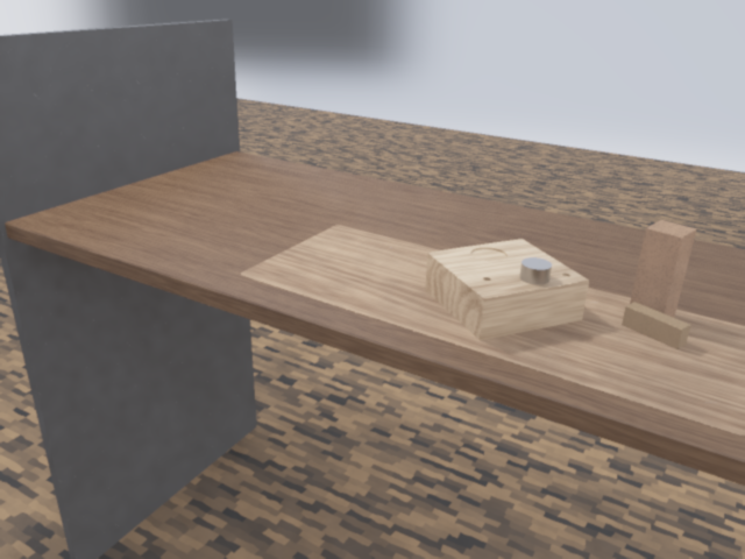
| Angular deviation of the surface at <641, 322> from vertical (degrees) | 0 |
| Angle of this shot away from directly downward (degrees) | 65 |
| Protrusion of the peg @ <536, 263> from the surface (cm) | 2 |
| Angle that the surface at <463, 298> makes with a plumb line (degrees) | 0 |
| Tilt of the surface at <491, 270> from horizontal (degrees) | 0 |
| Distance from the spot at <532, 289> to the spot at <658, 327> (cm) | 16 |
